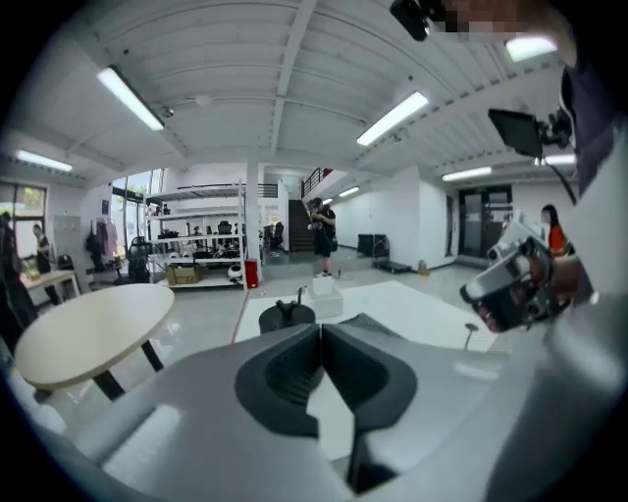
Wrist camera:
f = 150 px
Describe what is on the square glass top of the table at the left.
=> The table at the left has a rounded, pale wood-coloured top rather than a square glass one, and nothing is plainly visible on it.
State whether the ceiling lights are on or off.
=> The ceiling lights are on.
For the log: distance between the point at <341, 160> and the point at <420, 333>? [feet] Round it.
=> 13 ft.
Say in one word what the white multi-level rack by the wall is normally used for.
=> Storage
